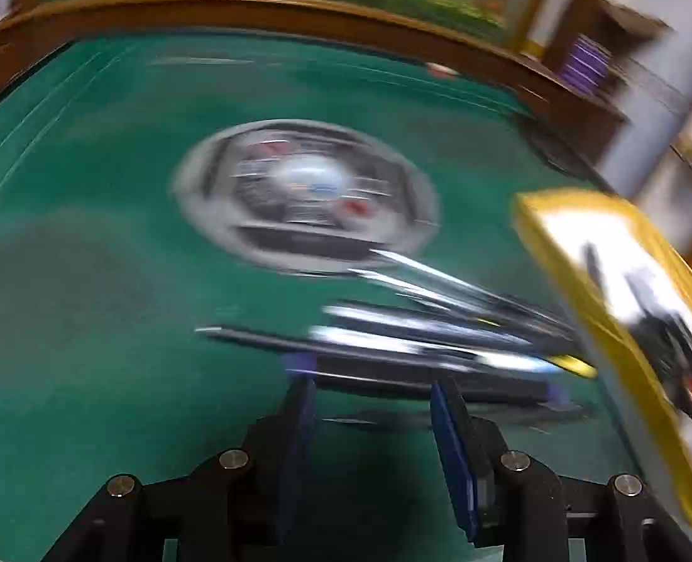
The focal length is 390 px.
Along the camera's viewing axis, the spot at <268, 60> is 18 inches out.
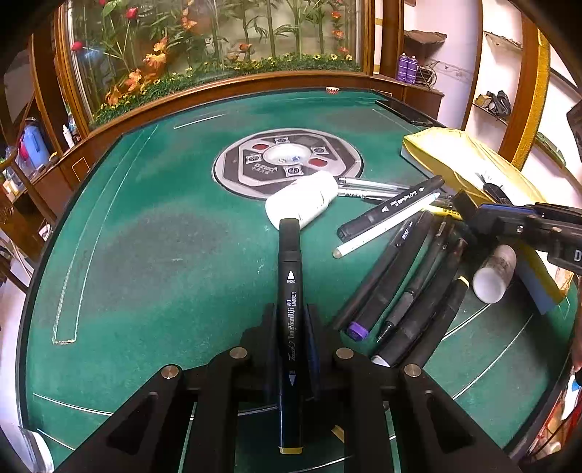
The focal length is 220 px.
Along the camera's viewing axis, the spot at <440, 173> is 8 inches out.
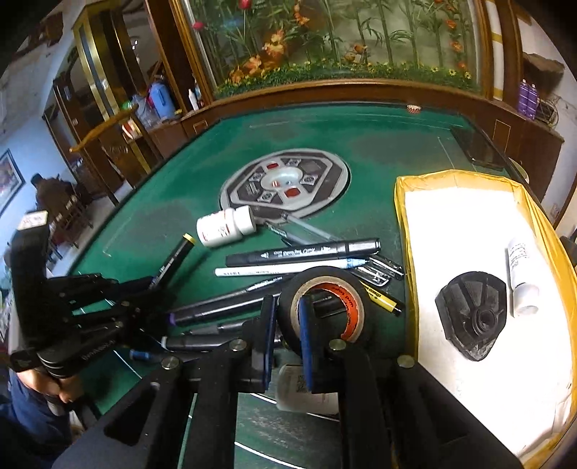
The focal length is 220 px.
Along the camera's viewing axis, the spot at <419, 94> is 33 inches out.
